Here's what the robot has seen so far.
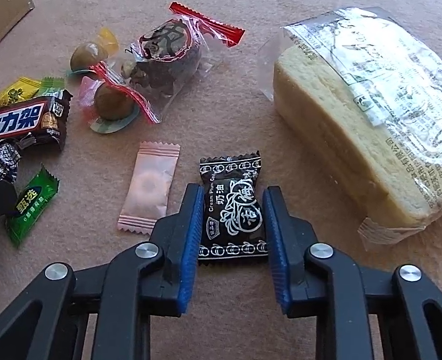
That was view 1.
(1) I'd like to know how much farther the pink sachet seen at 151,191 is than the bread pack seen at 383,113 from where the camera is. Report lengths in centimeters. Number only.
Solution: 3.7
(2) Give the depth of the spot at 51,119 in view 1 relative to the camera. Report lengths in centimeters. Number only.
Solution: 15.3
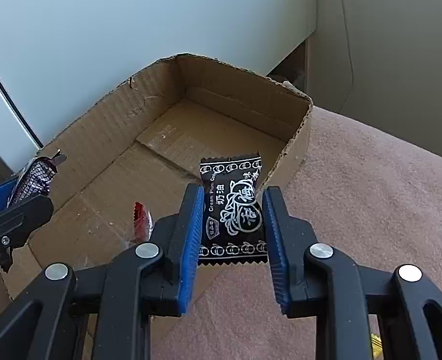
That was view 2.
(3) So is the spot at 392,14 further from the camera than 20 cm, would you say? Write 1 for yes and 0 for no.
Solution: 1
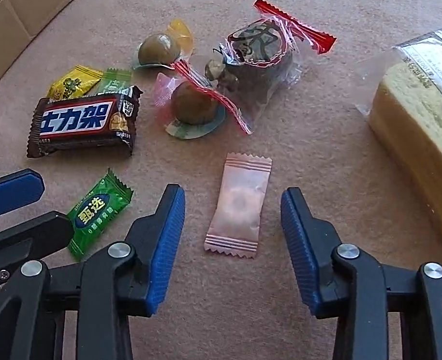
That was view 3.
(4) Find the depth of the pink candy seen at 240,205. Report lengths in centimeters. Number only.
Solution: 13.4
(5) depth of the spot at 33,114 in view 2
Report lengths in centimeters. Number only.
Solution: 24.3
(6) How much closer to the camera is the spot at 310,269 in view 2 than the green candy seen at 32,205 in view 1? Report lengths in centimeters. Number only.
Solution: 5.8
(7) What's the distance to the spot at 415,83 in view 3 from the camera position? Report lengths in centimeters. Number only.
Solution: 10.6
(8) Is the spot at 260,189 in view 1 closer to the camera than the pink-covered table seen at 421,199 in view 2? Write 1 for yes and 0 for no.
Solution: 1
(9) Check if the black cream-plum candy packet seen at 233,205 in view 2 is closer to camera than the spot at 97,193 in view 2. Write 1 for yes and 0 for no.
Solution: 1
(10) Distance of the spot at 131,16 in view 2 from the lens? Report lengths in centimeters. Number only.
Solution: 27.2
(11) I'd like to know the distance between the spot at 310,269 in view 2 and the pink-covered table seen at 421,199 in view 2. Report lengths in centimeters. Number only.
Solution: 19.9
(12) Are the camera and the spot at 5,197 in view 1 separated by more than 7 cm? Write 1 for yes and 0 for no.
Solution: 1
